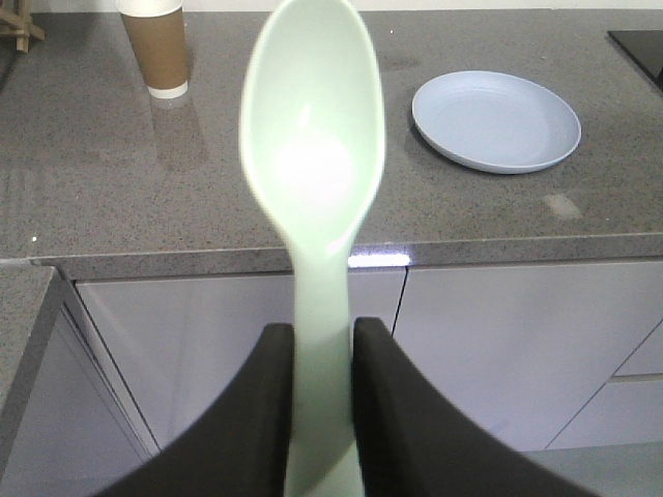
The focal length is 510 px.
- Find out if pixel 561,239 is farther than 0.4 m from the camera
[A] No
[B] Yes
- B
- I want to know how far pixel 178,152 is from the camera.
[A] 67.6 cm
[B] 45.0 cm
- A
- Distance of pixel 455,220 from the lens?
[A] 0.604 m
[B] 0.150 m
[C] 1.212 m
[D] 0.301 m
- A
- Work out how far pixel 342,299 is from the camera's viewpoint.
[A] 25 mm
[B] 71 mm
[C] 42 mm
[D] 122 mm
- D
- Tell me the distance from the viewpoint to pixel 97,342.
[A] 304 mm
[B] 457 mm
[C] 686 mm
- C
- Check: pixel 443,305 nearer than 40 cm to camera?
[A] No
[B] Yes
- A
